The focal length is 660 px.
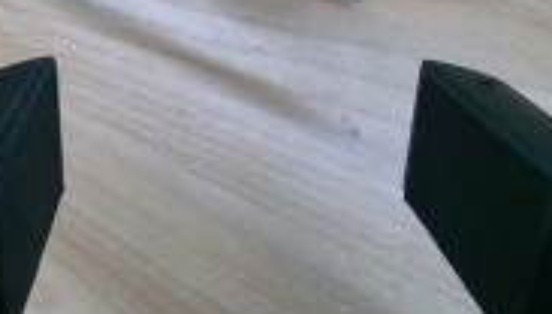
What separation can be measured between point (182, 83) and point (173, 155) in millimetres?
22

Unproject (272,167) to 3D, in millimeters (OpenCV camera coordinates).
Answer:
(-1, 3, 181)

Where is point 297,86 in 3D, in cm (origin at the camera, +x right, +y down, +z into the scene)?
(0.6, -2.0, 18.8)

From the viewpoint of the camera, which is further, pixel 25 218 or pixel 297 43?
pixel 297 43

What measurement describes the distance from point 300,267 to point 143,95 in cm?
6.4

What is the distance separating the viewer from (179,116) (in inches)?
7.20

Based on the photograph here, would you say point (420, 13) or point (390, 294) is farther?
point (420, 13)

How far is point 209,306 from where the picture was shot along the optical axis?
16.9cm

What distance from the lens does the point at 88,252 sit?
17.0 cm

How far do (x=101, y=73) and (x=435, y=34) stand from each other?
98mm

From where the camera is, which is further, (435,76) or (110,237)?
(110,237)

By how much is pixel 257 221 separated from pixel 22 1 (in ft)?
0.321

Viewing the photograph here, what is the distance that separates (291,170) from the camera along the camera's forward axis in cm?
18.1

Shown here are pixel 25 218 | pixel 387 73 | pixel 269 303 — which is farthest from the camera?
pixel 387 73

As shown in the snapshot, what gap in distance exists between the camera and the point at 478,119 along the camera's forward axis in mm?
91

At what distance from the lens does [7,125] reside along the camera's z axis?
77 millimetres

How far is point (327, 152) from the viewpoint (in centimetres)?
18.3

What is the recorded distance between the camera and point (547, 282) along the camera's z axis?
0.267ft

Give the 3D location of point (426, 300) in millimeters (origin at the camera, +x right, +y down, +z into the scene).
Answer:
(36, 35, 174)

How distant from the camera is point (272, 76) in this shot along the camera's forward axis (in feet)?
0.618

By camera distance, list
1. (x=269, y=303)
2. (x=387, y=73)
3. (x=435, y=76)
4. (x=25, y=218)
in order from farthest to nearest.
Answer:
1. (x=387, y=73)
2. (x=269, y=303)
3. (x=435, y=76)
4. (x=25, y=218)

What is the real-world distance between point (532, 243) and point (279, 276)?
0.098 meters

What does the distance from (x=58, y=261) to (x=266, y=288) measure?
54mm
